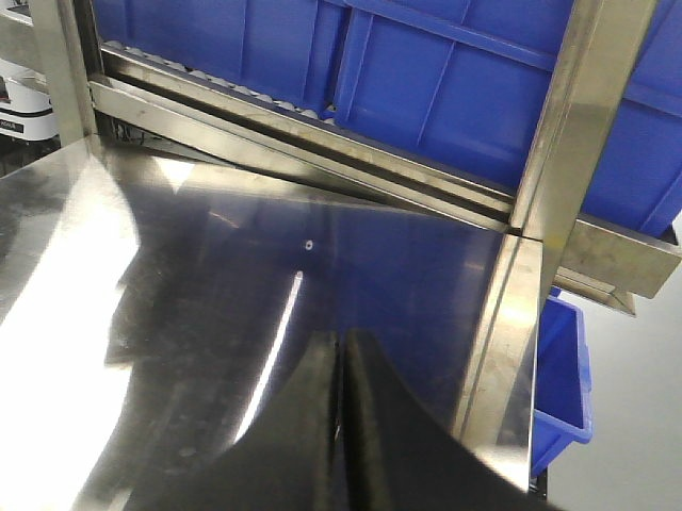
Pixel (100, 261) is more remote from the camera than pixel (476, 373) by 7.4 cm.
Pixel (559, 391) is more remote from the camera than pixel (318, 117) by 27.8 cm.
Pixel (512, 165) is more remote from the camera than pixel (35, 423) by 30.6 cm.
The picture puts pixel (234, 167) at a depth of 70.2 cm.
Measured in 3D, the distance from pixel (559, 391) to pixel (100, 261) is 89.1 cm.
